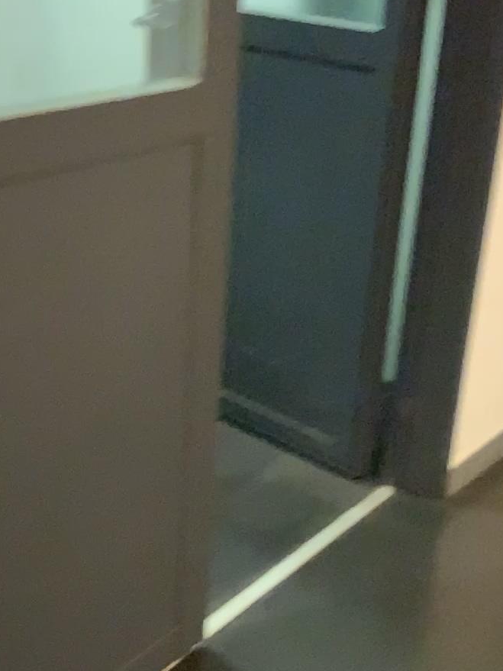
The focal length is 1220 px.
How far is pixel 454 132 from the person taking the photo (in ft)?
8.95

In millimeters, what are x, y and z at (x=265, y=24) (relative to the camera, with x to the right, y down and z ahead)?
(31, -712, 2928)

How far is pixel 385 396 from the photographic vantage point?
297 cm

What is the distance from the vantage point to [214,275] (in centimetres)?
201

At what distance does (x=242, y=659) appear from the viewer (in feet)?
7.34

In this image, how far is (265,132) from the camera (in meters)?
3.00

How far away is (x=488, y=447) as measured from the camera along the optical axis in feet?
10.1

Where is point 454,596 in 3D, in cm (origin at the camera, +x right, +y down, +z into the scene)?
(42, 54, 249)

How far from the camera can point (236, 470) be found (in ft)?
9.68

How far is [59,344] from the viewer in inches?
67.3

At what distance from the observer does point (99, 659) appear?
1978 millimetres

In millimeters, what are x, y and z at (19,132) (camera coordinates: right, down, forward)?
(-285, -247, 1530)
